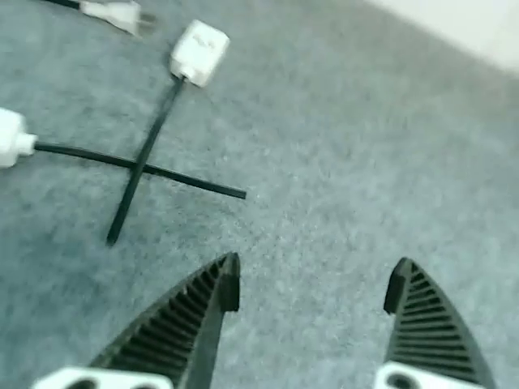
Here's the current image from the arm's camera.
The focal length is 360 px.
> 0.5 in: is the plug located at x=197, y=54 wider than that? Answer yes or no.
yes
